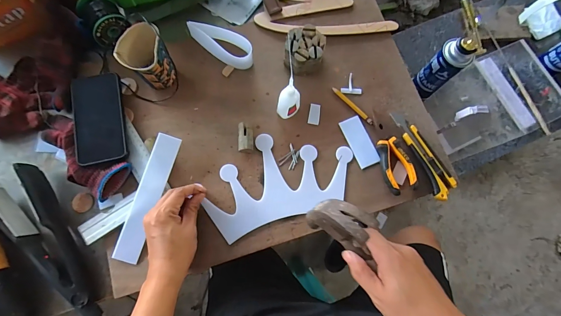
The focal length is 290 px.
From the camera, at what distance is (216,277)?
1.819 feet

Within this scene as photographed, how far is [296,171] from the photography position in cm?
50.6

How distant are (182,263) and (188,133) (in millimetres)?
223

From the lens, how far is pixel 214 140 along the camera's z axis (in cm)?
51.6

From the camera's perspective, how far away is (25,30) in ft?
1.842

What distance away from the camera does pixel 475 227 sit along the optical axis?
4.017ft

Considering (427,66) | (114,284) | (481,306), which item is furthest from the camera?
(481,306)

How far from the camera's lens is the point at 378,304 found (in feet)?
1.082

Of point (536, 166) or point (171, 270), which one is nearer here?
point (171, 270)

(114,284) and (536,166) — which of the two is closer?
(114,284)

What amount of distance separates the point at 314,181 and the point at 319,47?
9.30 inches

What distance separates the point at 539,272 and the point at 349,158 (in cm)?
126.0

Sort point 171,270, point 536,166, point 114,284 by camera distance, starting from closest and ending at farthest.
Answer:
point 171,270 → point 114,284 → point 536,166

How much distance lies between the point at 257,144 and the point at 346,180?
6.54 inches

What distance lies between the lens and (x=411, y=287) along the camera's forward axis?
0.314 metres

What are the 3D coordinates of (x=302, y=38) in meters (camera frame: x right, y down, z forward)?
(0.038, -0.211, 0.514)

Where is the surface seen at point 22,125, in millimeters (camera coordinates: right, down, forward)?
(-460, -58, 518)

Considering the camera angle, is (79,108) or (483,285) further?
(483,285)

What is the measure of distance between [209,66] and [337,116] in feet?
0.848

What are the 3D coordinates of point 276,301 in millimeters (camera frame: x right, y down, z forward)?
(-7, 244, 494)

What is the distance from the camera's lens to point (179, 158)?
1.656 ft

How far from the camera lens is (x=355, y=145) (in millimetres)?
519

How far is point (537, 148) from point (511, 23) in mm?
785
